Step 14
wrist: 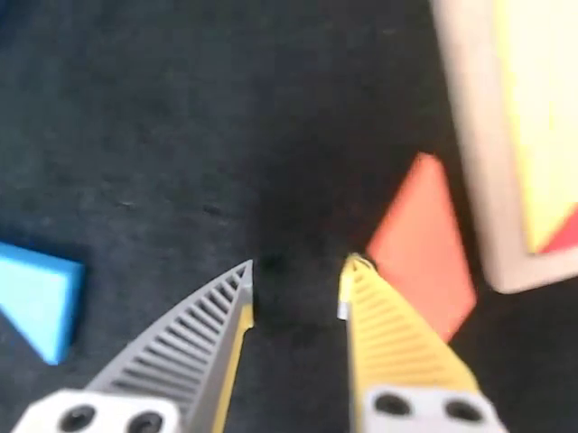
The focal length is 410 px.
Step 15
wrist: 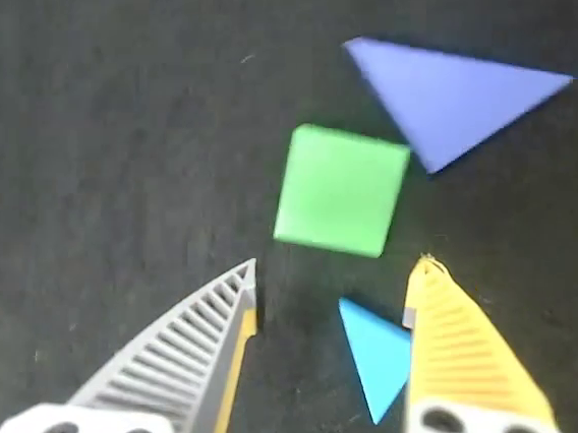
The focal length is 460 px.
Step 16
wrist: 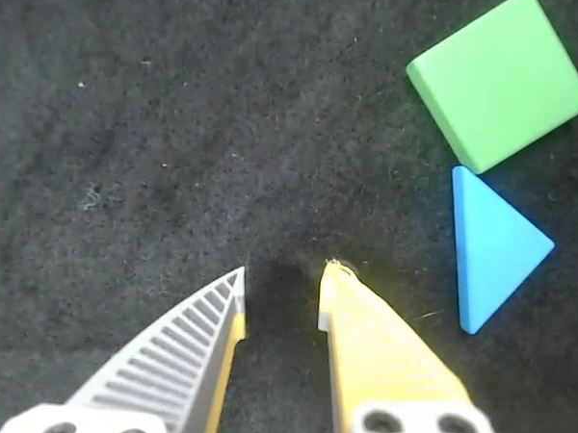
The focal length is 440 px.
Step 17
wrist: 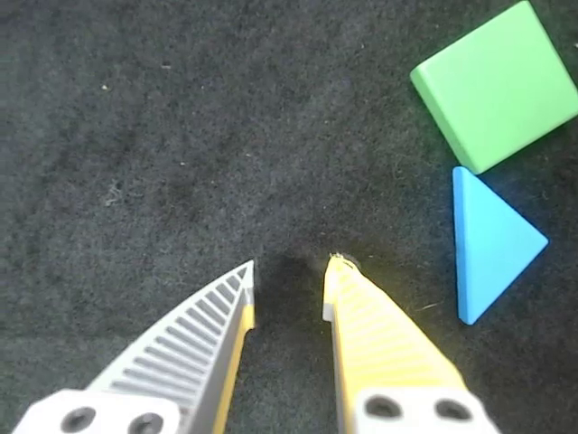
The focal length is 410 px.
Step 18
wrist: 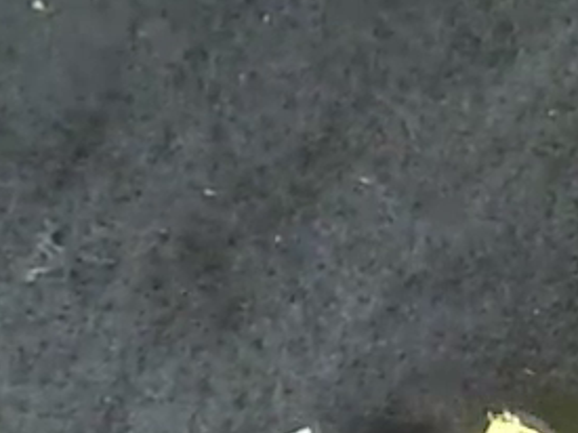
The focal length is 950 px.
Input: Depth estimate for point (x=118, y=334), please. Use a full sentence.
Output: The distance between the lens and point (x=118, y=334) is 132 millimeters.
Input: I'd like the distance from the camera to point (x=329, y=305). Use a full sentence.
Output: The camera sees point (x=329, y=305) at a depth of 128 millimeters.
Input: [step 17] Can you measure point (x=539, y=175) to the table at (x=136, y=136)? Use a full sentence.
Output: The segment joining point (x=539, y=175) and the table at (x=136, y=136) has a length of 123 millimeters.
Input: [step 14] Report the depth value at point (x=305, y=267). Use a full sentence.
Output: The distance from the camera to point (x=305, y=267) is 129 millimeters.
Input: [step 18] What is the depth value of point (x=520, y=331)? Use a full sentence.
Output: The range from the camera to point (x=520, y=331) is 125 millimeters.
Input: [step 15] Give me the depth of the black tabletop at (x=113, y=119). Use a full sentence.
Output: The distance from the camera to the black tabletop at (x=113, y=119) is 142 millimeters.
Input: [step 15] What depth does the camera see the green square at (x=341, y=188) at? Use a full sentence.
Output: The camera sees the green square at (x=341, y=188) at a depth of 137 millimeters.
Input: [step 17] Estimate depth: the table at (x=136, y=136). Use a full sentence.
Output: The table at (x=136, y=136) appears at a camera distance of 128 millimeters.
